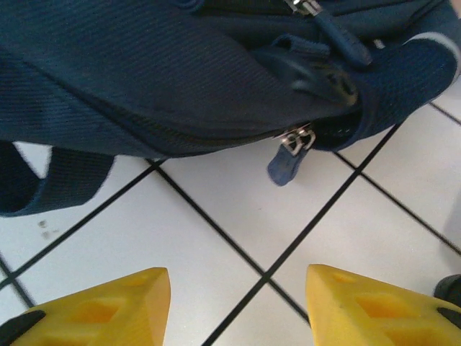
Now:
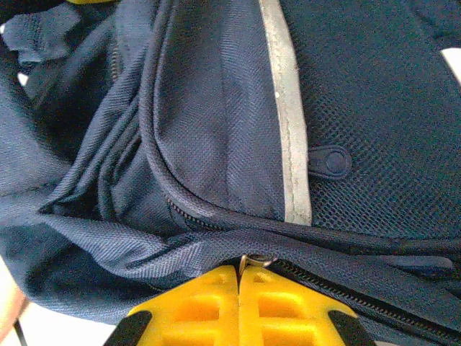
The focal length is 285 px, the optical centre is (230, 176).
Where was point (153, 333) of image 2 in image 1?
on the gripper
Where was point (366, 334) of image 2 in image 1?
on the gripper
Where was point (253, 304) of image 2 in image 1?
on the gripper
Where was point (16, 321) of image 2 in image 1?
out of view
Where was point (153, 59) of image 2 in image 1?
out of view
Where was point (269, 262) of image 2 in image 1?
moved
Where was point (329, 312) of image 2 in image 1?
on the gripper
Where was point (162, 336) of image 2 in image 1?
on the gripper
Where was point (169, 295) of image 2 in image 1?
on the gripper
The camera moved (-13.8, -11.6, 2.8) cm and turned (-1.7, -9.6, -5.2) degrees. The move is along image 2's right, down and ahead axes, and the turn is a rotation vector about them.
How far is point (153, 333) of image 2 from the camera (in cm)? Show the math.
Match in image 1: it moves with the camera, so can't triangulate
Depth by eye ≈ 5.7 cm
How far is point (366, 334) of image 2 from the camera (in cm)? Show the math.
Match in image 1: it moves with the camera, so can't triangulate
Depth by eye ≈ 5.5 cm
